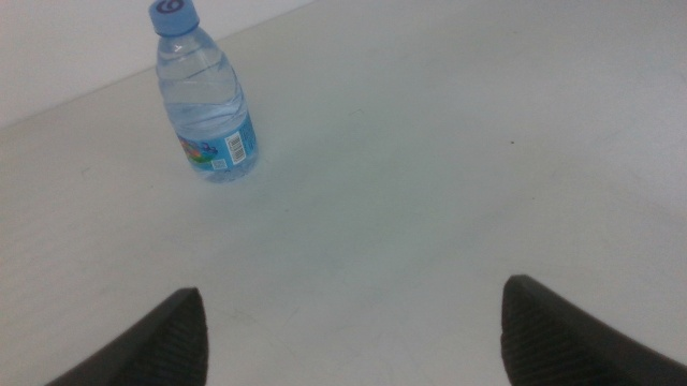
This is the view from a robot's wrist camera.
1. What's the lateral misalignment of the bottle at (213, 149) relative to the jaws? I need it in cm. Just the number. Count right as positive.
-11.5
2. Along the direction of approach, how far does the bottle lie ahead of the tips? I need it in cm. Just the number.
30.4
